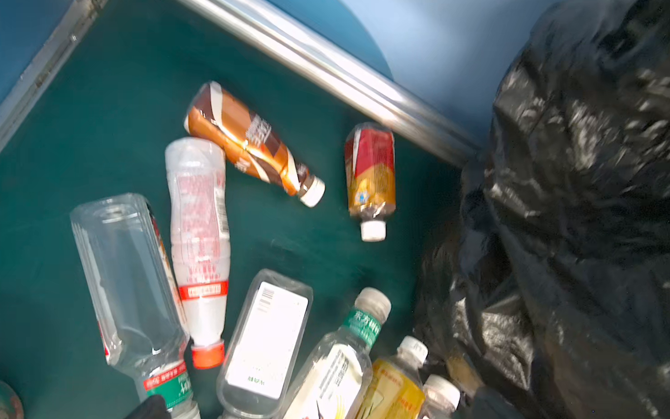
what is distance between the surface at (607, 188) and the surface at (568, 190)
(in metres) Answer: 0.02 m
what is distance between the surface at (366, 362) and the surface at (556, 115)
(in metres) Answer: 0.26 m
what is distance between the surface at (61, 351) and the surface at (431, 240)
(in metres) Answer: 0.39 m
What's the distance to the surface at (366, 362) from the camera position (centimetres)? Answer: 31 cm
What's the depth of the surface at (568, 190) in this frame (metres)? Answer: 0.21 m
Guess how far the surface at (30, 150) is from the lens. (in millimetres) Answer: 278 mm
